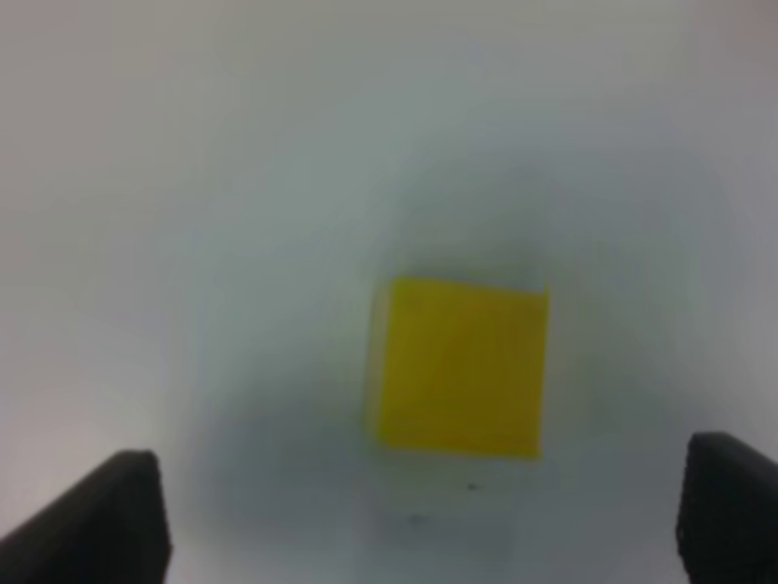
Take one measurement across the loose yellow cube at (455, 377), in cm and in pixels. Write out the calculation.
Actual span ≈ 3.9 cm
Endpoints: (451, 453), (462, 283)
Apparent span = √((462 - 451)² + (453 - 283)²) = 170 px
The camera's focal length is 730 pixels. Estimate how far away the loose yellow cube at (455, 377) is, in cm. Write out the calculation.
Depth = focal length × actual span / apparent span = 730 × 3.9 / 170 = 16.7 cm
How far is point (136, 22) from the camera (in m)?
0.206
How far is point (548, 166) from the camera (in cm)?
21.7
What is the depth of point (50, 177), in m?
0.198
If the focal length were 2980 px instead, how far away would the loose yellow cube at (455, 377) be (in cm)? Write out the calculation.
Depth = focal length × actual span / apparent span = 2980 × 3.9 / 170 = 68.4 cm
